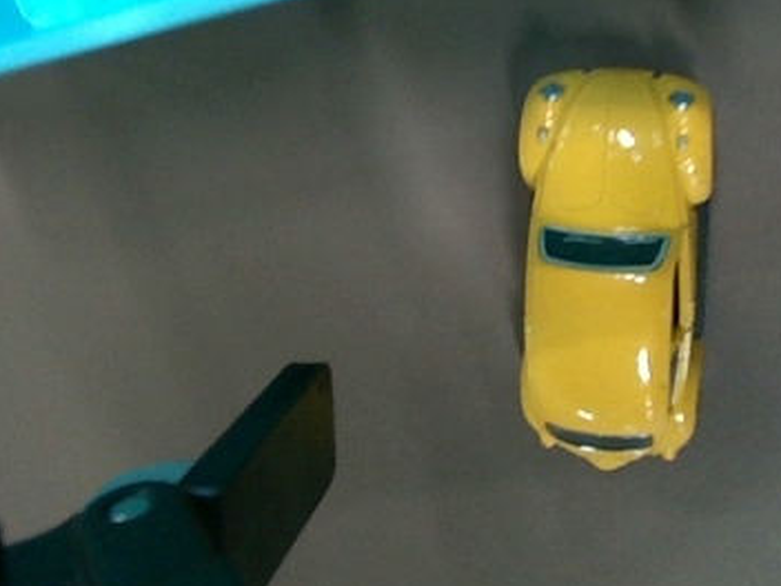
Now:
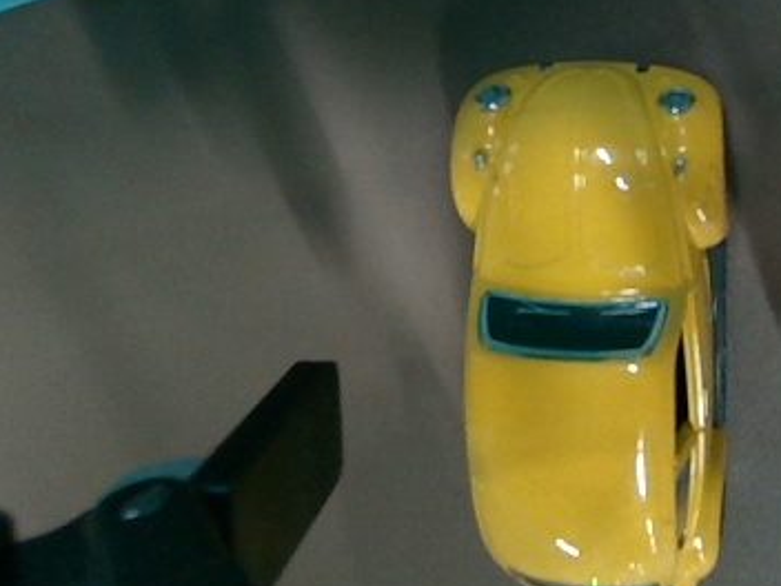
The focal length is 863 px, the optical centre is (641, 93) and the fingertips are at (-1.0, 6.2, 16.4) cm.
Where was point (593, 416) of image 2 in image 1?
[614, 312]
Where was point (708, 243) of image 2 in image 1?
[698, 200]
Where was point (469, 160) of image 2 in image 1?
[533, 135]
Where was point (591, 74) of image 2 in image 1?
[621, 78]
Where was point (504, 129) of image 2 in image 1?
[560, 114]
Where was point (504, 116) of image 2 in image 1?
[560, 105]
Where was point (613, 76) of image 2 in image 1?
[637, 80]
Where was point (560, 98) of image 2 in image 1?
[599, 94]
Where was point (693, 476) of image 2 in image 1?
[679, 366]
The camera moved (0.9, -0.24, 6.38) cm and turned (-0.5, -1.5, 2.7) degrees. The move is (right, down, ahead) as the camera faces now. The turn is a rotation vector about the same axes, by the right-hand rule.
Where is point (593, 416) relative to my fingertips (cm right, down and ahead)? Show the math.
Same point in image 1: (614, 312)
Lens distortion: small
With the camera's turn undone = (614, 312) rotated by (0.5, 1.5, -2.7) degrees = (647, 304)
Shift in y = 304 - 416 = -112 px
Pixels from centre = 304 - 93 = 211 px
Depth = (focal length · move down - pixels from centre · move ahead) / shift = (863 · (-0.24) - 211 · 6.38) / (-112) = (-207.12 - 1346.18) / (-112) = -1553.3 / (-112) = 13.9 cm
Right of the camera = (x - centre x) · depth / focal length = (593 - 641) · 13.9 / 863 = -0.8 cm
Down from the camera = (y - centre y) · depth / focal length = (416 - 93) · 13.9 / 863 = 5.2 cm
Offset = (right, down, depth) - fingertips = (-0.8, 5.2, 13.9) - (-1.0, 6.2, 16.4) = (0.2, -1.0, -2.5) cm
Between the fingers? maybe
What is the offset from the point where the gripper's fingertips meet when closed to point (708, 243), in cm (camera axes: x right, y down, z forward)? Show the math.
Same point in image 1: (698, 200)
Lens distortion: small
With the camera's turn undone = (698, 200) rotated by (0.5, 1.5, -2.7) degrees = (725, 189)
Shift in y = 189 - 243 = -54 px
Pixels from centre = 189 - 93 = 96 px
Depth = (focal length · move down - pixels from centre · move ahead) / shift = (863 · (-0.24) - 96 · 6.38) / (-54) = (-207.12 - 612.48) / (-54) = -819.6 / (-54) = 15.2 cm
Right of the camera = (x - centre x) · depth / focal length = (708 - 641) · 15.2 / 863 = 1.2 cm
Down from the camera = (y - centre y) · depth / focal length = (243 - 93) · 15.2 / 863 = 2.6 cm
Offset = (right, down, depth) - fingertips = (1.2, 2.6, 15.2) - (-1.0, 6.2, 16.4) = (2.2, -3.6, -1.2) cm
Between the fingers? no
